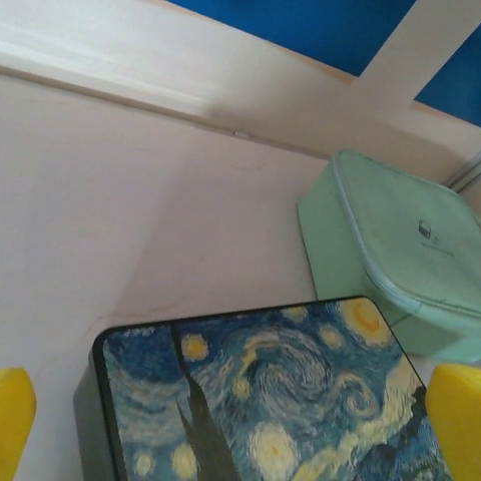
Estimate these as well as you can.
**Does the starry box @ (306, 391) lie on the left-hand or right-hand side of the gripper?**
right

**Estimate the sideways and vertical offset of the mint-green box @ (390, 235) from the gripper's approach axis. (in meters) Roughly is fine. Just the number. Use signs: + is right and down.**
(0.17, 0.11)

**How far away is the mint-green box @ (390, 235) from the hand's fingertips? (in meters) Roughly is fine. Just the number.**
0.37

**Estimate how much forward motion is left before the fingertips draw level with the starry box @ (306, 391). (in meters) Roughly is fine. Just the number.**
0.12

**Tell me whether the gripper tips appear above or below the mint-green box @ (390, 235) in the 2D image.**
below

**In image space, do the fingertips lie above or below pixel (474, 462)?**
above

